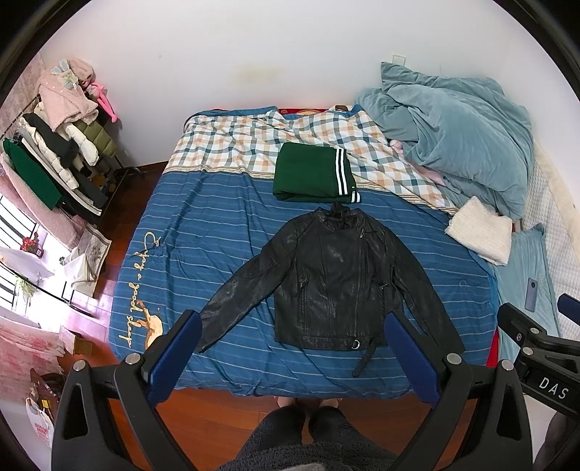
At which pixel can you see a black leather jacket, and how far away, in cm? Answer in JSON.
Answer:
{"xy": [326, 279], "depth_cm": 63.4}

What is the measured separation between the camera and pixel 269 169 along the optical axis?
2.863ft

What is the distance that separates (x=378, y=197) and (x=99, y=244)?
1785 millimetres

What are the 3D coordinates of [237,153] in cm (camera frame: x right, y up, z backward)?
(-24.0, 40.4, -92.0)

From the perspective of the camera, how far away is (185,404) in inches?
31.20

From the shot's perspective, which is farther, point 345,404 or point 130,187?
point 130,187

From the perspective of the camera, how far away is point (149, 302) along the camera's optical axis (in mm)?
614

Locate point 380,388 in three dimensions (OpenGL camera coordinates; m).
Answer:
(0.245, -0.396, -0.478)

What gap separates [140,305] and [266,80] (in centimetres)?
120.5

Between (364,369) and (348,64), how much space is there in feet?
4.27

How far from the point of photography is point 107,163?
53.93 inches

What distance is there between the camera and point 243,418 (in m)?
0.78

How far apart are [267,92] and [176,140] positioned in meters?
0.74

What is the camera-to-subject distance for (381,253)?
65.9 centimetres

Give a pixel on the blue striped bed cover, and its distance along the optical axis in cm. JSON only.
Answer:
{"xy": [203, 232], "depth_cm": 73.9}

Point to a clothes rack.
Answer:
(62, 145)

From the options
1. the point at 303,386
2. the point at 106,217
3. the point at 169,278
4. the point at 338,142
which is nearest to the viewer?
the point at 303,386

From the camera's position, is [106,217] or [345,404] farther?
[106,217]

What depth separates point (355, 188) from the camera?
29.87 inches

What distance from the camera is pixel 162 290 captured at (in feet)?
2.07
